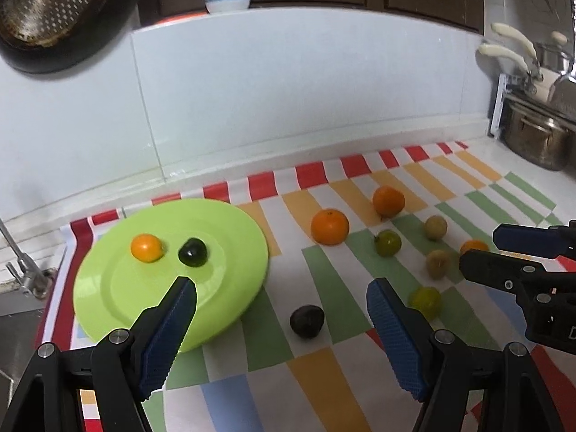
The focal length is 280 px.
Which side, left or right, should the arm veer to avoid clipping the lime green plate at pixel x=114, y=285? right
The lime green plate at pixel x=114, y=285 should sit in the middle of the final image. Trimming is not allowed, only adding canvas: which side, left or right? left
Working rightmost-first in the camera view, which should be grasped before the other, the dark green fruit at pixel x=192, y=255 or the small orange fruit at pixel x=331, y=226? the small orange fruit
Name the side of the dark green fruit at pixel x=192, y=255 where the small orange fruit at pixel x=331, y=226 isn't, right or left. left
